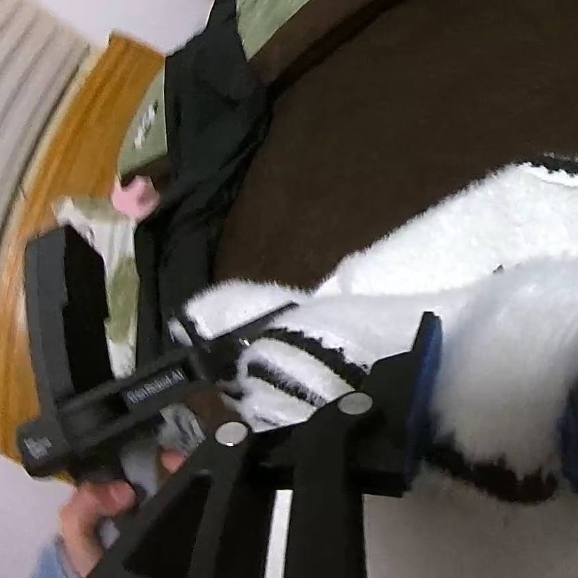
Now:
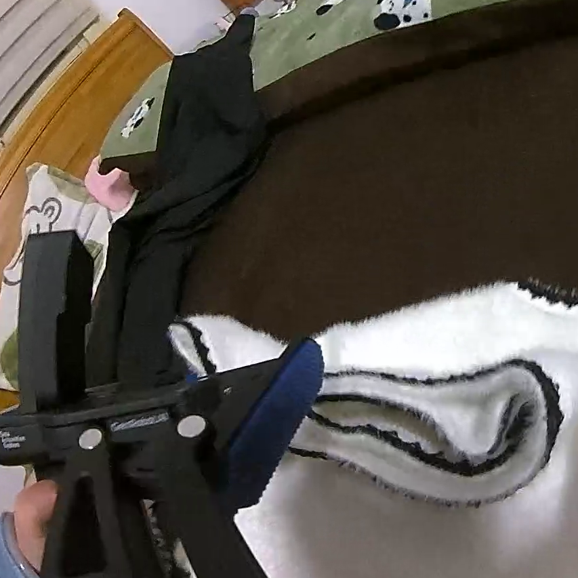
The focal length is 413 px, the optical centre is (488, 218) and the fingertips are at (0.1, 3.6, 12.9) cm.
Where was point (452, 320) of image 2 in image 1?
[464, 220]
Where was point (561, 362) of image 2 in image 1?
out of view
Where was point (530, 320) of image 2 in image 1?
[552, 200]
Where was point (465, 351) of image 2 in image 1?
[483, 253]
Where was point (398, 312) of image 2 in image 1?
[405, 227]
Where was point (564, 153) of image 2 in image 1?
[563, 27]
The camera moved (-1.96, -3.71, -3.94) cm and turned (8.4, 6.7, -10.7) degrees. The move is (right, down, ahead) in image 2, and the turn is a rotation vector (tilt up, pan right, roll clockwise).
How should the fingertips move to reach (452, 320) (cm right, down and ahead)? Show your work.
Same point in image 1: (464, 220)
Lens distortion: small
With the camera's turn undone = (464, 220) rotated by (-8.4, -6.7, 10.7) degrees = (409, 272)
Shift in y = 272 - 320 = -48 px
Pixels from centre = 272 - 218 = 54 px
Depth = (focal length × move down - pixels from centre × move ahead) / shift = (413 × (-3.71) - 54 × (-3.94)) / (-48) = (-1532.23 - (-212.76)) / (-48) = -1319.47 / (-48) = 27.5 cm
Right of the camera ≈ -2.5 cm
Down from the camera ≈ 7.0 cm
Offset = (right, down, depth) - fingertips = (-2.5, 7.0, 27.5) - (0.1, 3.6, 12.9) = (-2.6, 3.4, 14.6) cm
Between the fingers? no
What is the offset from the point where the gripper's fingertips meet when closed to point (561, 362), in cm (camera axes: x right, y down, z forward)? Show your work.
Same point in image 1: out of view, so can't triangulate
Depth ≈ 22.6 cm
Right of the camera ≈ 4.2 cm
Down from the camera ≈ 8.4 cm
Offset = (right, down, depth) - fingertips = (4.2, 8.4, 22.6) - (0.1, 3.6, 12.9) = (4.1, 4.8, 9.7) cm
Between the fingers? no
